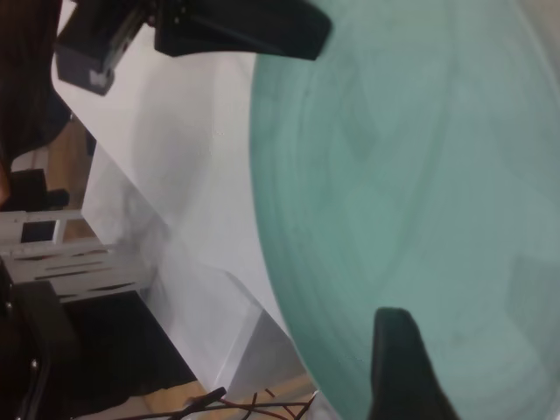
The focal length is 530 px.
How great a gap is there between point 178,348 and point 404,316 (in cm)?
111.5

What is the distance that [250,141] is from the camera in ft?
1.275

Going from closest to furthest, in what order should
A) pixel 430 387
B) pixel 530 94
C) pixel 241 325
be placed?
pixel 430 387 < pixel 530 94 < pixel 241 325

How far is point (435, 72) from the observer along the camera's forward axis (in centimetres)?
30.6

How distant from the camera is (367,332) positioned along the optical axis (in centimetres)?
35.0

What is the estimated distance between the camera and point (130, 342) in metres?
1.231

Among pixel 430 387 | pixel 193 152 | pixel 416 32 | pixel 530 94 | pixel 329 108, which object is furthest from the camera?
pixel 193 152

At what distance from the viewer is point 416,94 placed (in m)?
0.317

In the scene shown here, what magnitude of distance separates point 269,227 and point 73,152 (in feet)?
7.161

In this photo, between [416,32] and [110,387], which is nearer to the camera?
[416,32]

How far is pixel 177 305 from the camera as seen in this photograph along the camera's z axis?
1.160 m

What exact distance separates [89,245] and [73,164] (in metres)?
1.168

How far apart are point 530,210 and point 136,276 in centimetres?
108.2

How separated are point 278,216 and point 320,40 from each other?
0.124m

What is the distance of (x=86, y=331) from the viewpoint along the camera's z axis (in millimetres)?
1176

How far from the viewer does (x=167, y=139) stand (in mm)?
516

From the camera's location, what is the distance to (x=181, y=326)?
3.782 ft

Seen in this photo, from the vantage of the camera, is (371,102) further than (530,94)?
Yes

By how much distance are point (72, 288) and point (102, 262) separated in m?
0.118

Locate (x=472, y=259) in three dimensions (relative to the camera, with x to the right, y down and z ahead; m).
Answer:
(0.111, 0.025, 0.301)

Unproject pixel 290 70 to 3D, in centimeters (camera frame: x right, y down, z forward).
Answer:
(1.1, -9.9, 36.8)

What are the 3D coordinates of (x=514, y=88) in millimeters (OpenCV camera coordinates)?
(122, -64, 275)

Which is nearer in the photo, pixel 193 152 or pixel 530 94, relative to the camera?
pixel 530 94
